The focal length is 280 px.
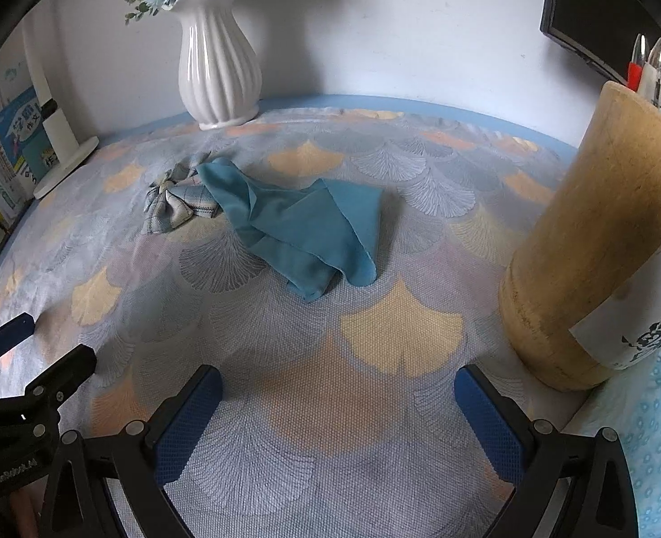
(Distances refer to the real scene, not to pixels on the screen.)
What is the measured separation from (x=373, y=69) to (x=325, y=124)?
14.0cm

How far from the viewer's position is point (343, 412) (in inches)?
3.90

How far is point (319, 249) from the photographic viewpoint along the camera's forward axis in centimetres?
13.3

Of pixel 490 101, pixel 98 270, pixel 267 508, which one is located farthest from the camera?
pixel 490 101

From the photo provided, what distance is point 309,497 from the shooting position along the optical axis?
0.078 metres

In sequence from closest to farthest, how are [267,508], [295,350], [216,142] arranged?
[267,508]
[295,350]
[216,142]

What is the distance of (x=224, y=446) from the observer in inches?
3.52

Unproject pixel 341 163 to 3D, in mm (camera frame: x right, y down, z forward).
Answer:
(8, -79, 197)

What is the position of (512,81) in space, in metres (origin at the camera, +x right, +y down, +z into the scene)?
(0.248, -0.269, 0.256)

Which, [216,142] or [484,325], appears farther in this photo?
[216,142]

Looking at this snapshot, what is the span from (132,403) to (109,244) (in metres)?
0.127

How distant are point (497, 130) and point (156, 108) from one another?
493mm

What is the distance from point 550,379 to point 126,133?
57.0 cm

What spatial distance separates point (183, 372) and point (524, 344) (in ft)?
0.517

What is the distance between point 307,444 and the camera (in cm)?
9.1

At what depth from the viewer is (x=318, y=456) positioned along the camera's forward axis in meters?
0.089

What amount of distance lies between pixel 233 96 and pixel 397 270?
238 mm

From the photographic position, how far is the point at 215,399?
9.7cm

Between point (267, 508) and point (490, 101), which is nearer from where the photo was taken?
point (267, 508)

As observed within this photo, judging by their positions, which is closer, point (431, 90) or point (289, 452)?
point (289, 452)

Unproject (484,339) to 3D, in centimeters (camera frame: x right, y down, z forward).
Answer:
(7.3, 3.2, 11.4)

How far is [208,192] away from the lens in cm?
16.1

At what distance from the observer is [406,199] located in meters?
0.171
